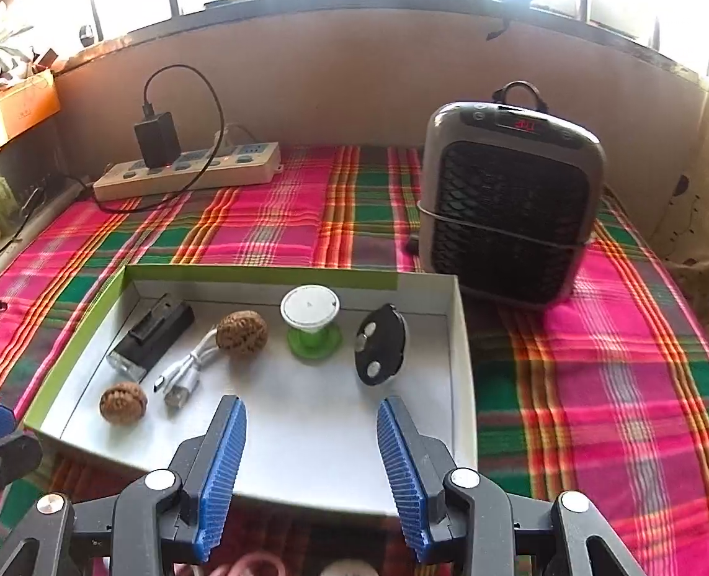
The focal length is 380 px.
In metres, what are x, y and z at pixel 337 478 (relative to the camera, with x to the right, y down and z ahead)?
(-0.007, 0.094, 0.172)

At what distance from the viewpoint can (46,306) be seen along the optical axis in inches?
10.60

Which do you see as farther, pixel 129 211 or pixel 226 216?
pixel 129 211

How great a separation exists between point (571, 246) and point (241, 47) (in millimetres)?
448

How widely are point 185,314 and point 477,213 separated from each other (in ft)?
0.659

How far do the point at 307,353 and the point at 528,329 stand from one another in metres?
0.151

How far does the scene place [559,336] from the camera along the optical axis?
0.239m

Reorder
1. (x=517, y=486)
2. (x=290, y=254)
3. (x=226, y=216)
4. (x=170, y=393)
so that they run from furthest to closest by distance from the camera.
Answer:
(x=226, y=216) → (x=290, y=254) → (x=170, y=393) → (x=517, y=486)

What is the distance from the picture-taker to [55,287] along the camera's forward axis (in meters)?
0.289

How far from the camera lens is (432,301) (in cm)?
24.5

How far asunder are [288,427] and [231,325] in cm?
6.7

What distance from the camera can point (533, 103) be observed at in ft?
1.405

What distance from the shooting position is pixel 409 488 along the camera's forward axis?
7.8cm

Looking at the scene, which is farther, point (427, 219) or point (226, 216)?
point (226, 216)

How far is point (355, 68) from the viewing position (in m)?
0.430

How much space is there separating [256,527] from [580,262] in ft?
0.793

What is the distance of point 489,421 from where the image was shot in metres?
0.196

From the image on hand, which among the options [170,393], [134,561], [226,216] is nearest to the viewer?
[134,561]

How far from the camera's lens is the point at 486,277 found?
242mm

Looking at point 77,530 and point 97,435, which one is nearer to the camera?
point 77,530

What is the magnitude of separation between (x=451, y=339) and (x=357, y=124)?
1.180 feet

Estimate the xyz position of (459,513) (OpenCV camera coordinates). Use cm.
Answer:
(2.4, 4.8, 7.1)

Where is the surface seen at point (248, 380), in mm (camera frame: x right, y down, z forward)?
(-63, 55, 216)
